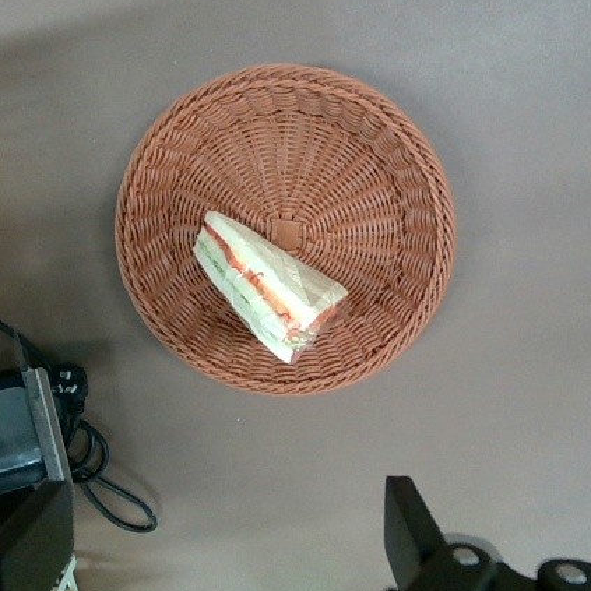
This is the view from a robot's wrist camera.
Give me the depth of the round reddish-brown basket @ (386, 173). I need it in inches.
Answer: 19.4 inches.
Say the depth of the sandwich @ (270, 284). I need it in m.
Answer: 0.433 meters.
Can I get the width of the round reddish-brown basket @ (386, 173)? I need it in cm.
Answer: 29.0 centimeters.
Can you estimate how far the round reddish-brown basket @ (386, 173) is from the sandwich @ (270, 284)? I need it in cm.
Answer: 15.4 centimeters.
